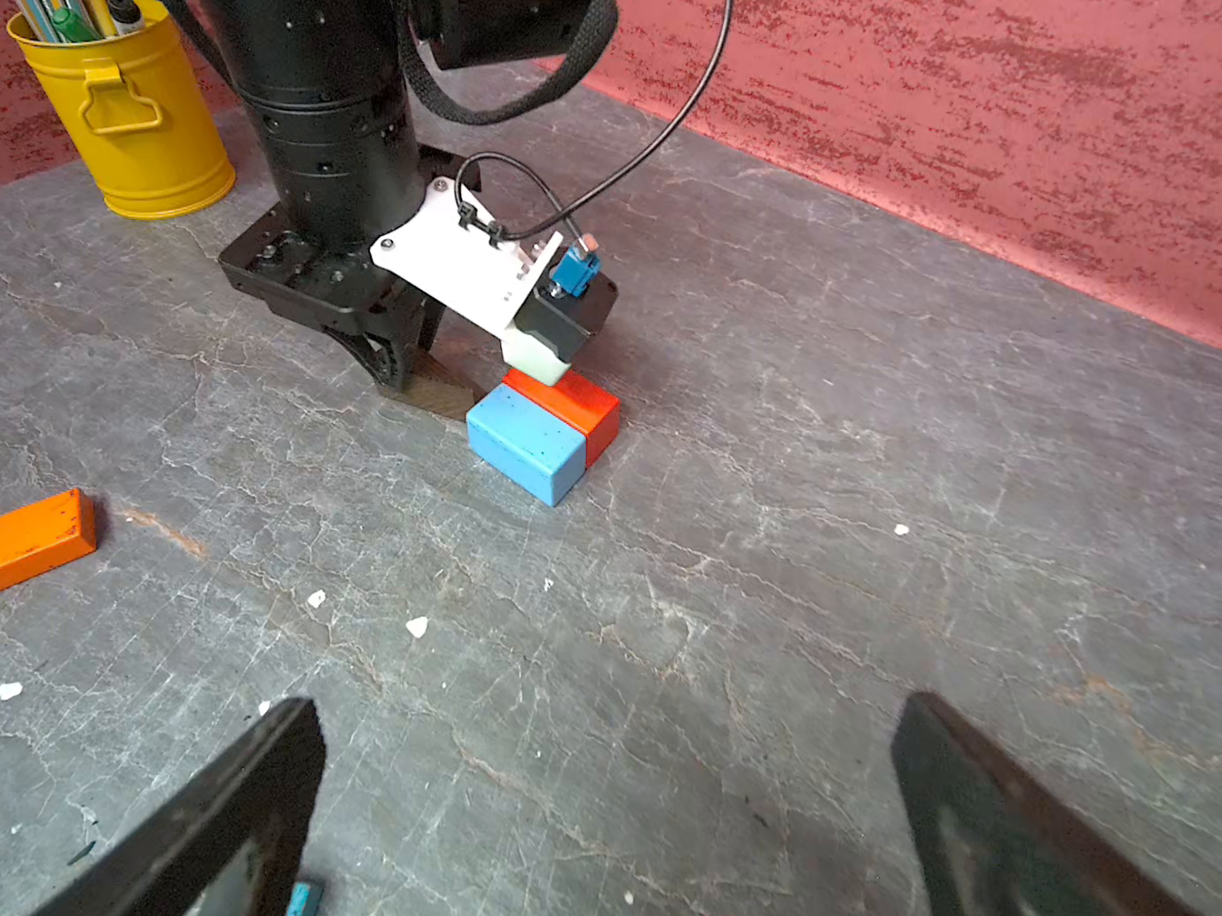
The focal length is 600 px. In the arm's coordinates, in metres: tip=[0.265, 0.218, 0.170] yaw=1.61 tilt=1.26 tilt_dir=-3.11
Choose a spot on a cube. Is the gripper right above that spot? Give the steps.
Cube: pixel (544, 430)
Going straight down, the gripper lands at: (590, 906)
Error right in the picture: about -0.026 m
Error up in the picture: about 0.172 m
Picture right, in the arm's axes = (cos(yaw), sin(yaw)) = (cos(1.61), sin(1.61)) = (-0.039, 0.999)
Picture up, in the arm's axes = (-sin(yaw), cos(yaw)) = (-0.999, -0.039)
Move = error right * picture right + error up * picture up = -0.026 * (-0.039, 0.999) + 0.172 * (-0.999, -0.039) = (-0.171, -0.033) m
Target = tip + move = (0.265, 0.218) + (-0.171, -0.033) = (0.094, 0.185) m
Distance to move = sqrt((-0.171)^2 + (-0.033)^2) = 0.174 m
Lined up (within 0.02 m)? 0.174 >= 0.02, so no
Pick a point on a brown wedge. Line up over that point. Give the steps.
Brown wedge: pixel (439, 395)
Going straight down, the gripper lands at: (590, 906)
Error right in the picture: about -0.093 m
Error up in the picture: about 0.219 m
Picture right, in the arm's axes = (cos(yaw), sin(yaw)) = (cos(1.61), sin(1.61)) = (-0.039, 0.999)
Picture up, in the arm's axes = (-sin(yaw), cos(yaw)) = (-0.999, -0.039)
Move = error right * picture right + error up * picture up = -0.093 * (-0.039, 0.999) + 0.219 * (-0.999, -0.039) = (-0.215, -0.101) m
Target = tip + move = (0.265, 0.218) + (-0.215, -0.101) = (0.050, 0.117) m
Distance to move = sqrt((-0.215)^2 + (-0.101)^2) = 0.238 m
Lined up to begin with (within 0.02 m)? 0.238 >= 0.02, so no
